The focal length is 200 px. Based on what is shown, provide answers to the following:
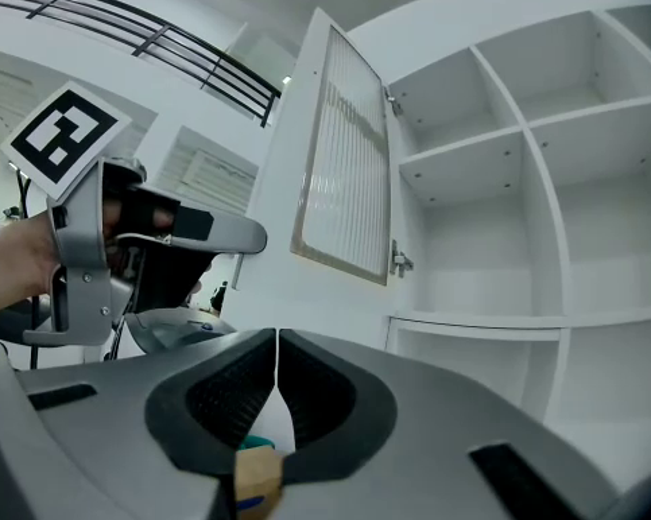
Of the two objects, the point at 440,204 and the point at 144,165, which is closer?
the point at 440,204

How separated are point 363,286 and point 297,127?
234mm

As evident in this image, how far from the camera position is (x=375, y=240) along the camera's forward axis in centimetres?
33.4

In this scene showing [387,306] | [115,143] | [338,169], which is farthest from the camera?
[387,306]

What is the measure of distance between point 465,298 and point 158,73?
7.642ft

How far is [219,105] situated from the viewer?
1318 millimetres

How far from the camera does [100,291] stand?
0.232ft

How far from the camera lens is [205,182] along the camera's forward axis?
7.332ft

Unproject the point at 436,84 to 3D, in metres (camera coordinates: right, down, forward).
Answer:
(0.357, -0.495, 0.457)

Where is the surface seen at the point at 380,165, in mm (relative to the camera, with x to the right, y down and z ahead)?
(113, -181, 374)

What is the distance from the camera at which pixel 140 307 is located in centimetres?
11.9

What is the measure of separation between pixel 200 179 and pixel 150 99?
1.34 m

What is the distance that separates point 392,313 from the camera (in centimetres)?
36.4

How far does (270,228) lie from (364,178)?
8.23 inches

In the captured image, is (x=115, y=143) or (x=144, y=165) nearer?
(x=115, y=143)

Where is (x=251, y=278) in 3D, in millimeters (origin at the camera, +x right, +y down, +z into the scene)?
(-65, 17, 172)

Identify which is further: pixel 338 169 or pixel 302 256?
pixel 338 169

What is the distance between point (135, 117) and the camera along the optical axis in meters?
0.94

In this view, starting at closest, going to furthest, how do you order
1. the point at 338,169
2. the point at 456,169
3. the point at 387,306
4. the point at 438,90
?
the point at 338,169 < the point at 387,306 < the point at 456,169 < the point at 438,90

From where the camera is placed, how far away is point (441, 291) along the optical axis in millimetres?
527

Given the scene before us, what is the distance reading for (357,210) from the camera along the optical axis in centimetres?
30.2

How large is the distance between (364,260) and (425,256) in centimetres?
32.0

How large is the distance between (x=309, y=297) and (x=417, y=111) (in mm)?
707
